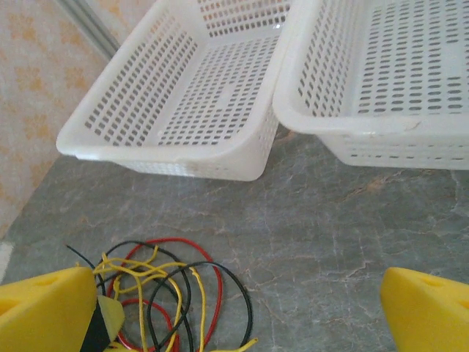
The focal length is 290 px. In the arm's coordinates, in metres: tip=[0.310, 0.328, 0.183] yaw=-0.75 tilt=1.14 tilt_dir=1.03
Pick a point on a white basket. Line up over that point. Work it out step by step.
White basket: at (374, 81)
Spot straight below the gripper: (330, 340)
Error right in the picture ≈ 0.098 m
Error up in the picture ≈ 0.247 m
Picture right, in the arm's axes = (cos(yaw), sin(yaw)) = (cos(-0.75), sin(-0.75)) = (0.732, -0.682)
Picture up, in the arm's axes = (-sin(yaw), cos(yaw)) = (0.682, 0.732)
Move = error right * picture right + error up * picture up = 0.098 * (0.732, -0.682) + 0.247 * (0.682, 0.732) = (0.240, 0.114) m
New position = tip + move = (0.310, 0.328) + (0.240, 0.114) = (0.550, 0.442) m
Distance to move = sqrt(0.240^2 + 0.114^2) = 0.266 m
Lined up before moving (within 0.02 m)? 0.266 >= 0.02, so no
